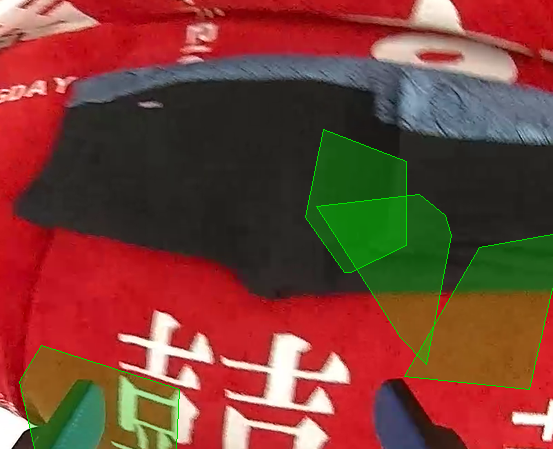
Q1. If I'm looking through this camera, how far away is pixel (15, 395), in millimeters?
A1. Roughly 411 mm.

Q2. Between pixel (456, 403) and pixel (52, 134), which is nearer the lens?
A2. Pixel (456, 403) is closer to the camera.

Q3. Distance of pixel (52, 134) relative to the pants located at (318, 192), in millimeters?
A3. About 353 mm.

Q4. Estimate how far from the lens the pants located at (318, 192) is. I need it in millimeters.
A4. Its depth is about 317 mm.

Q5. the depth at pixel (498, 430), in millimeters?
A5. Looks like 260 mm.

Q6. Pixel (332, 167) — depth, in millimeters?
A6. 323 mm, roughly.

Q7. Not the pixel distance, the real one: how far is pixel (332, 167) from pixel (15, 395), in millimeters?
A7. approx 440 mm

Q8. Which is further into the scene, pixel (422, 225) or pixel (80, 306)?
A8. Pixel (80, 306) is more distant.

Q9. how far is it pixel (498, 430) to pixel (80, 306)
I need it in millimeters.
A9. 389 mm or so.

